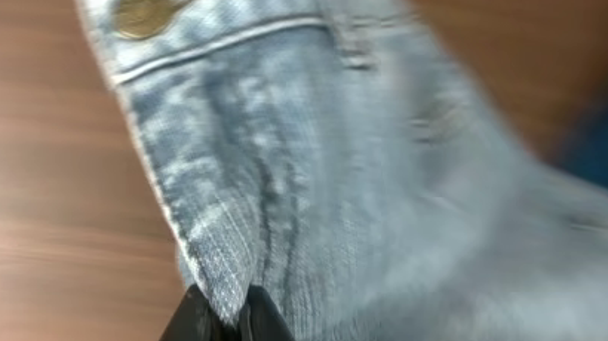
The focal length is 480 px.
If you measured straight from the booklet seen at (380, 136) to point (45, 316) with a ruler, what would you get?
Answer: This photo doesn't show any booklet.
Tell me the distance from the viewpoint to the brass-coloured metal button.
Answer: 32 cm
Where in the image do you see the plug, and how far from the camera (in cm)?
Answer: This image doesn't seem to have a plug in it.
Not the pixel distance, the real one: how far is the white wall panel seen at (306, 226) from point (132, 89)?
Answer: This image doesn't seem to have a white wall panel in it.
